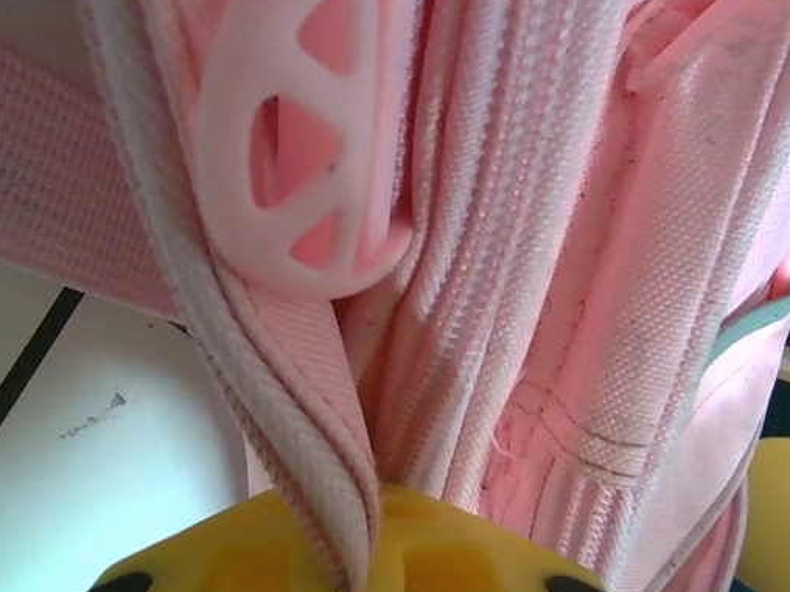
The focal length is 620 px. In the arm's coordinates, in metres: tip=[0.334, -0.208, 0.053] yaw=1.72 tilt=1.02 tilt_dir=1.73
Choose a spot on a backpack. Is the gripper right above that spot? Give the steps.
Backpack: pixel (471, 181)
Spot straight below the gripper: (149, 412)
Error right in the picture ≈ 0.015 m
Error up in the picture ≈ 0.048 m
Picture right, in the arm's axes = (cos(yaw), sin(yaw)) = (cos(1.72), sin(1.72)) = (-0.149, 0.989)
Picture up, in the arm's axes = (-sin(yaw), cos(yaw)) = (-0.989, -0.149)
Move = error right · picture right + error up · picture up = 0.015 · (-0.149, 0.989) + 0.048 · (-0.989, -0.149) = (-0.050, 0.008) m
New position = tip + move = (0.334, -0.208) + (-0.050, 0.008) = (0.284, -0.200) m
Distance to move = √((-0.050)² + 0.008²) = 0.051 m
Lined up (within 0.02 m)? 0.051 ≥ 0.02, so no
